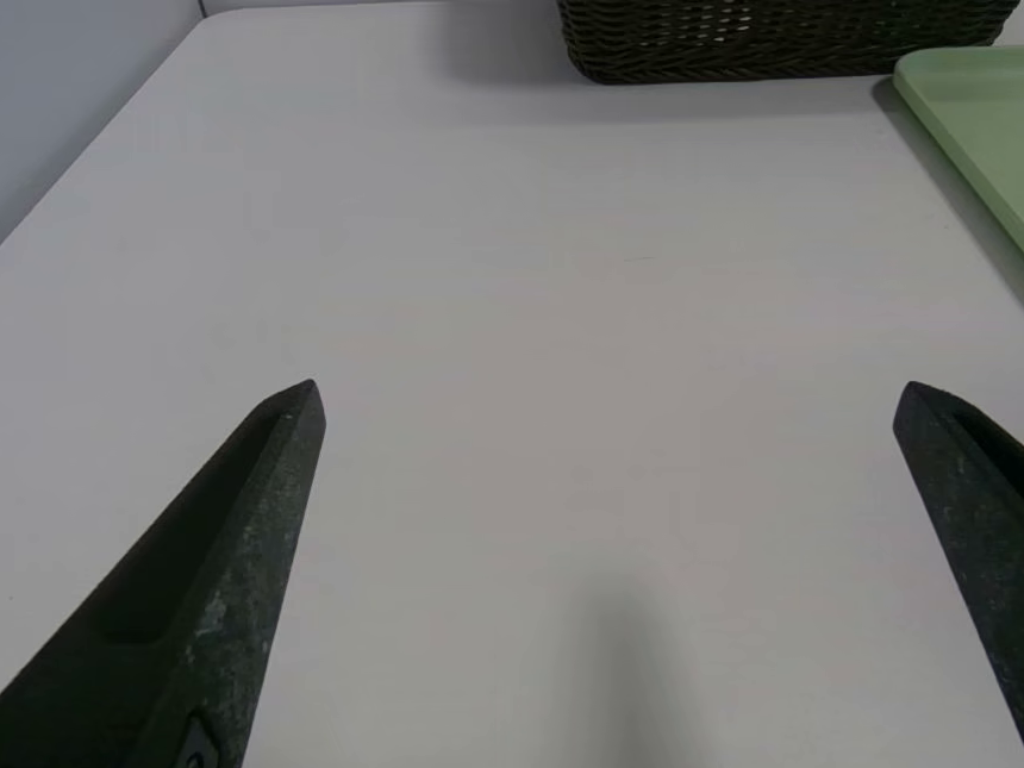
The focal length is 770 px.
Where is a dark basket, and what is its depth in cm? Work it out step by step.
Location: (640, 39)
Opposite edges: (566, 41), (991, 41)
Size in the image = 991 − 566 = 425 px
Actual size ≈ 23.1 cm
Distance = focal length × actual size / size in the image = 770 × 23.1 / 425 = 41.9 cm
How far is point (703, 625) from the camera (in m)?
0.199
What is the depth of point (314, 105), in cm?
42.8
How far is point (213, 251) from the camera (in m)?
0.330
